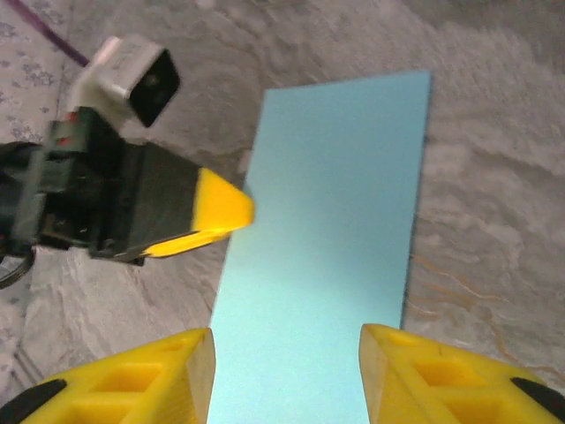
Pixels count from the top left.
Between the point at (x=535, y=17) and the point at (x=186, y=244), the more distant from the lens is the point at (x=186, y=244).
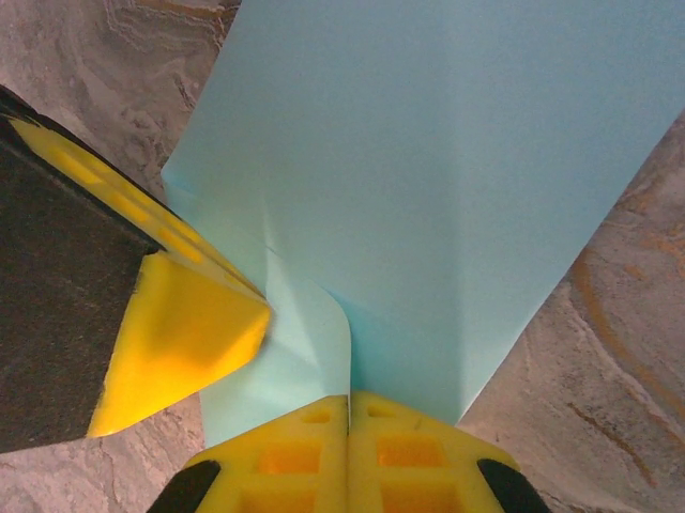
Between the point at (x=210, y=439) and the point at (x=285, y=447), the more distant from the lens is the point at (x=210, y=439).
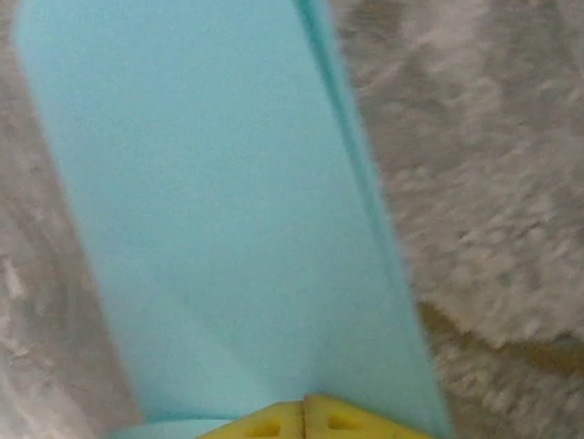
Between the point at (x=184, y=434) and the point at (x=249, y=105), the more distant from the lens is the point at (x=184, y=434).
